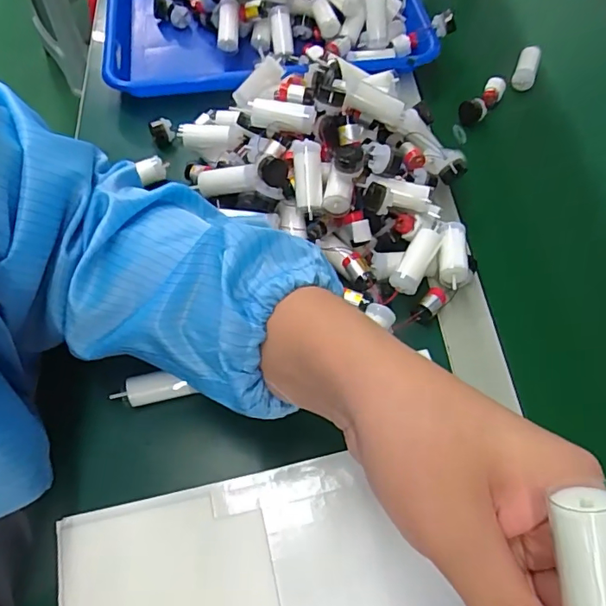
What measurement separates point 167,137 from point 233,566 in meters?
0.363

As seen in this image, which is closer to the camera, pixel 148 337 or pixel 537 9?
pixel 148 337

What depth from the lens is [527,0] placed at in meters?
0.706

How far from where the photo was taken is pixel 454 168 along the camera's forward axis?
0.396 m

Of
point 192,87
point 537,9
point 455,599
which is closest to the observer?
point 455,599

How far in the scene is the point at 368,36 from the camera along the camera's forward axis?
20.96 inches

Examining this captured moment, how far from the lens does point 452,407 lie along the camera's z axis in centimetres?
18.8

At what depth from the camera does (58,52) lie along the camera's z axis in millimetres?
1658

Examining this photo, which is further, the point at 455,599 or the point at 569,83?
the point at 569,83

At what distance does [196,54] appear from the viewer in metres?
0.544

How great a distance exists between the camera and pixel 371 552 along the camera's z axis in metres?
0.299

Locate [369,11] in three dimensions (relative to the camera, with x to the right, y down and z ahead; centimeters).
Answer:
(6.8, -29.9, 51.5)

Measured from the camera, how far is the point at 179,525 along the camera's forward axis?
308mm

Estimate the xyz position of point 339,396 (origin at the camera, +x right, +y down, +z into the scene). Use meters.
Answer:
(0.015, 0.039, 0.209)

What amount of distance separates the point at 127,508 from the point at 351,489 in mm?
139

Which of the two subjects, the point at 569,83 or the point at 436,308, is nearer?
the point at 436,308

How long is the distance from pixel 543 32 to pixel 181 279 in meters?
0.741

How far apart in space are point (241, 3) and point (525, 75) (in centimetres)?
29.6

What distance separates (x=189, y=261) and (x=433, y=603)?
232mm

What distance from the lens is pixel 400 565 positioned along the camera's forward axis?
29.4 cm

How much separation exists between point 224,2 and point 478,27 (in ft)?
1.285

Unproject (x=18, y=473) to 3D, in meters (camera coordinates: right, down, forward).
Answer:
(-0.141, 0.084, 0.248)

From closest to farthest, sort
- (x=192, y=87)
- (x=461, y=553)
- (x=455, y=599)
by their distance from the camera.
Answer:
(x=461, y=553) → (x=455, y=599) → (x=192, y=87)
